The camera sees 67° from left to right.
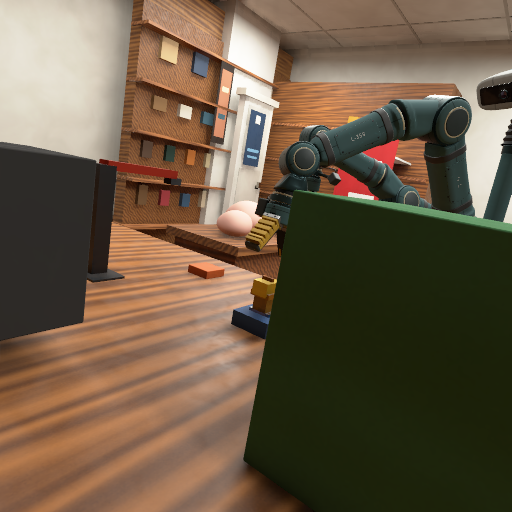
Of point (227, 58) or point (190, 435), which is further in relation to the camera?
point (227, 58)

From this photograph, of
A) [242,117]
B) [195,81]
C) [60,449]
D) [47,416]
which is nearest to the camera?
[60,449]

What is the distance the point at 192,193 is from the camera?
5.028m

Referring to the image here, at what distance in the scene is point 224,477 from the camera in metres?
0.376

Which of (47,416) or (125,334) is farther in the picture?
(125,334)

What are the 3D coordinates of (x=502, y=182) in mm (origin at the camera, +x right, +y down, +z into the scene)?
(685, -204, 1082)

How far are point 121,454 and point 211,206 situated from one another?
16.229 feet

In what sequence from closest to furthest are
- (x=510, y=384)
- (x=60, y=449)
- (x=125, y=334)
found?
(x=510, y=384) → (x=60, y=449) → (x=125, y=334)

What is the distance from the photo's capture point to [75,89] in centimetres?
387.5

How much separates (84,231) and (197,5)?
4827mm

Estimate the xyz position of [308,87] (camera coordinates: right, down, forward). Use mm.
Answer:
(724, -2325, 5370)

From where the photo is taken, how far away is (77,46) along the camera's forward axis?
12.419ft

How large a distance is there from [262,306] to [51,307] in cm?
36.3

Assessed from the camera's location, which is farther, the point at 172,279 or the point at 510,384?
the point at 172,279

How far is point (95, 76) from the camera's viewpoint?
3999 mm

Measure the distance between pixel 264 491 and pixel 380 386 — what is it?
160 millimetres

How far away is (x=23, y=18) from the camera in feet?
11.075

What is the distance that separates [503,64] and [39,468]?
568.8 cm

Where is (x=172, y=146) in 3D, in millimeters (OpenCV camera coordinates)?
(-970, -1272, 4520)

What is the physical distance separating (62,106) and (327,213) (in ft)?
13.953

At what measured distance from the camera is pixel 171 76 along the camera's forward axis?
14.157ft

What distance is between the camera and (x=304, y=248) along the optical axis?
340mm

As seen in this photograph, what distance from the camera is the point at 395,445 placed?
1.001 feet
